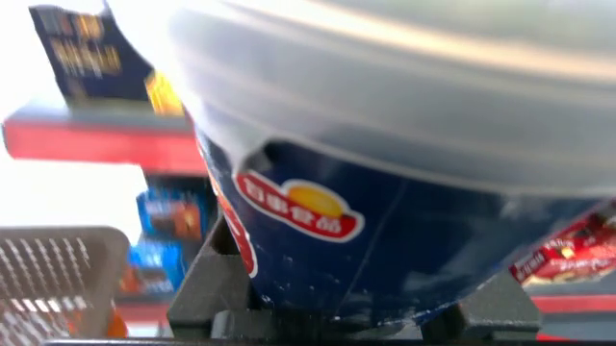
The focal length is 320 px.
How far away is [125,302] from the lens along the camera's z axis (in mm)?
584

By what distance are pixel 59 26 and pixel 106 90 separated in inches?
2.57

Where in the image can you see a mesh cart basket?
(53,279)

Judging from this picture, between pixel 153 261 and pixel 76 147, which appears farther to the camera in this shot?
pixel 153 261

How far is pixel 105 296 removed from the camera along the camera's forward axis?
253 mm

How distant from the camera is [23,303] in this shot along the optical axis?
29.5cm

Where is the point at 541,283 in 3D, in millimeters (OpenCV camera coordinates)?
(564, 250, 750)

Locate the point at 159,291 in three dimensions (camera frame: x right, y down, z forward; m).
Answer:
(-0.275, 0.213, 0.594)

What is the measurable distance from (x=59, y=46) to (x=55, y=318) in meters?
0.252

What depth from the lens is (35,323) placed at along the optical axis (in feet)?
0.944

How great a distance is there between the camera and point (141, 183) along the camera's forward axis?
2.176ft

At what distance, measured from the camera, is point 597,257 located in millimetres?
705

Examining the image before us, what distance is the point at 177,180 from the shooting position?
66.5cm

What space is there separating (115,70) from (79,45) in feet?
0.110

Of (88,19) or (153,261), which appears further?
(153,261)

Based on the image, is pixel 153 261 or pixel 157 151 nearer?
pixel 157 151

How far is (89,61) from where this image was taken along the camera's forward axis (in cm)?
30.4

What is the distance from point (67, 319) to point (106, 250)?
7.9 cm
